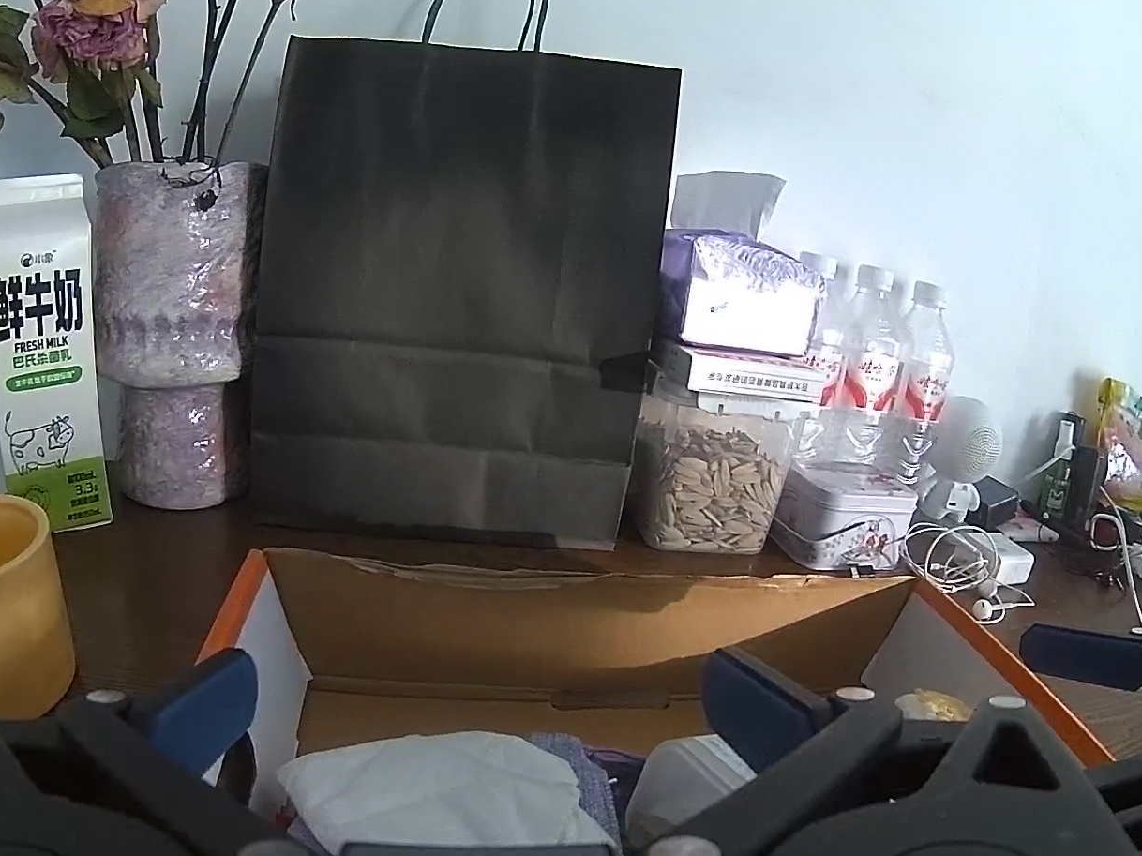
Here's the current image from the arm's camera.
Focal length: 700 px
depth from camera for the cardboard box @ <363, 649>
Depth: 29.9 cm.
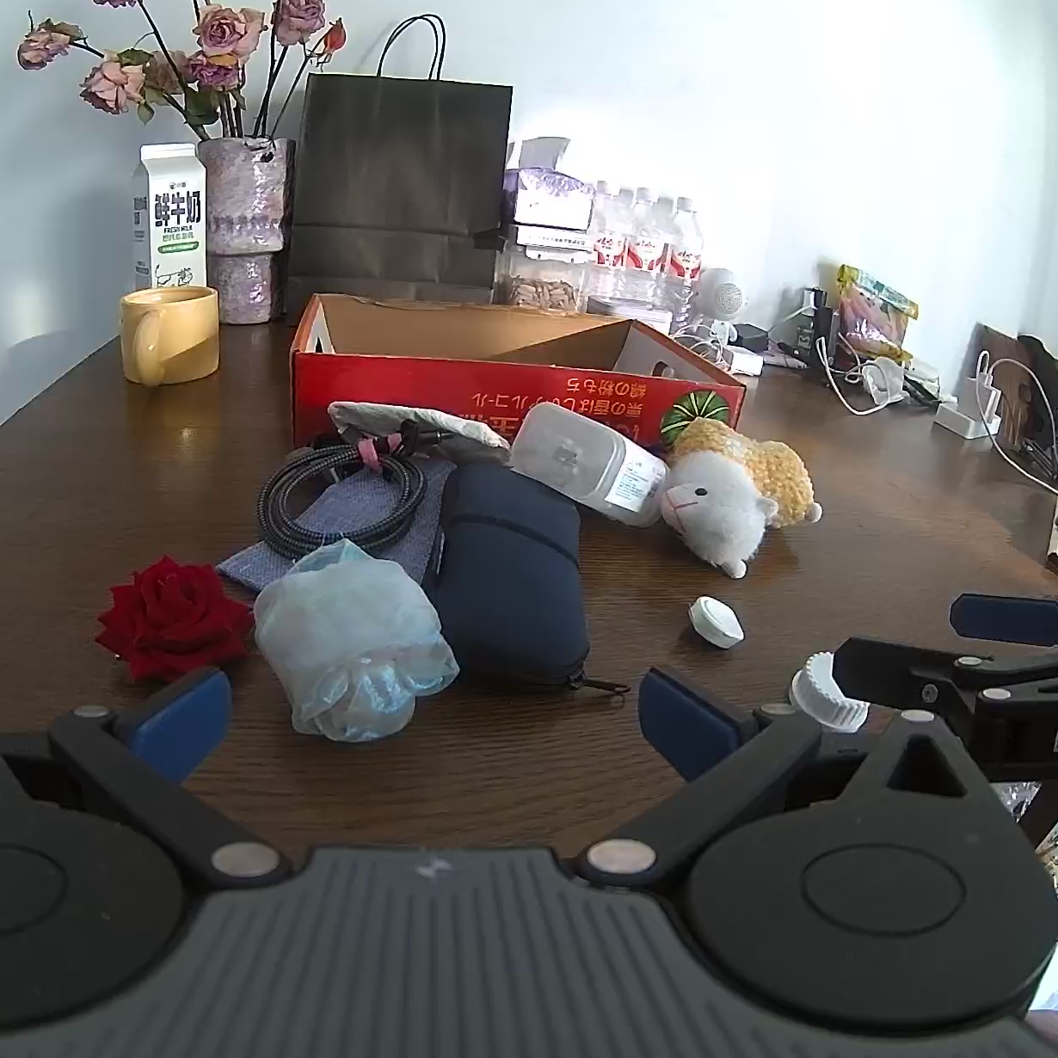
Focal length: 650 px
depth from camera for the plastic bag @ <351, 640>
Depth: 20.5 cm.
